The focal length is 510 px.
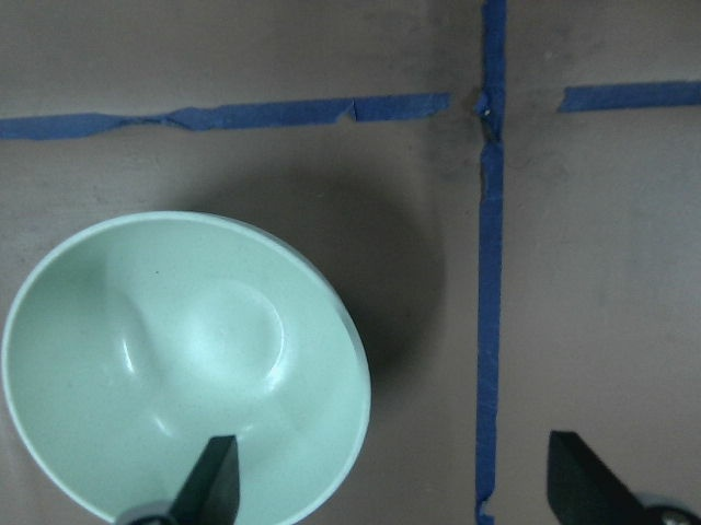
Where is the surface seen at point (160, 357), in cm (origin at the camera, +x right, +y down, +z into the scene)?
(-9.2, 4.6, 23.6)

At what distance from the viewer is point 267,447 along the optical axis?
0.751 feet

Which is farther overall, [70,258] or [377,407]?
[377,407]

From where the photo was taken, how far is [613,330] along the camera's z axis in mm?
230

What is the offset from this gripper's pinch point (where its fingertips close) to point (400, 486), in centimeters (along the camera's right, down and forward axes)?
(1.1, 5.5, 9.6)

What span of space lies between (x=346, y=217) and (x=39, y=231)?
138mm

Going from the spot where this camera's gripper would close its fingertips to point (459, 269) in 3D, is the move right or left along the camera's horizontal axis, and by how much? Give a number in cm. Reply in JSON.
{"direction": "right", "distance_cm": 3.5}

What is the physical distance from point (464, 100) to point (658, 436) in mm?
187

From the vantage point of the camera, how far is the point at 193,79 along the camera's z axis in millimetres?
207

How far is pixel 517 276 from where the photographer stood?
0.225 m

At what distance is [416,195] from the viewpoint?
0.711 feet

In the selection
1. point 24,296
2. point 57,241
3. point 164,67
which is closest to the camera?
point 24,296

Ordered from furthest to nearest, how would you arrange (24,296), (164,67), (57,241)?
(57,241) > (164,67) > (24,296)

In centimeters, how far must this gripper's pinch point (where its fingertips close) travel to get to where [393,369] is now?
8.0

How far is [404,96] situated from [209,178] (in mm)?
89

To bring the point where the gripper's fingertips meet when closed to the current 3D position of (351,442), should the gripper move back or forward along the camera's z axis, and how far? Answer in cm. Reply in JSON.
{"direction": "forward", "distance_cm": 3.0}

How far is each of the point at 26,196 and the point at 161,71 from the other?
0.083m

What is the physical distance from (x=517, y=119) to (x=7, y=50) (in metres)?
0.211

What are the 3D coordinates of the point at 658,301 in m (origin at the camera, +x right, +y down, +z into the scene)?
(0.135, 0.019, 0.226)

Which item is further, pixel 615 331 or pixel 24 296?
pixel 615 331

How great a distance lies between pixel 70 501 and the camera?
265 millimetres

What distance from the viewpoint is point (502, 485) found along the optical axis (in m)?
0.254

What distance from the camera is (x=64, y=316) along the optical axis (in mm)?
201

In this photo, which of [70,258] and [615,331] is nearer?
[70,258]

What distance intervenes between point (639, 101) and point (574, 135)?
0.028m

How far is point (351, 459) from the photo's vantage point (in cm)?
18.8

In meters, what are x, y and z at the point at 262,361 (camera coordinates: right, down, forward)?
(-0.044, 0.048, 0.236)
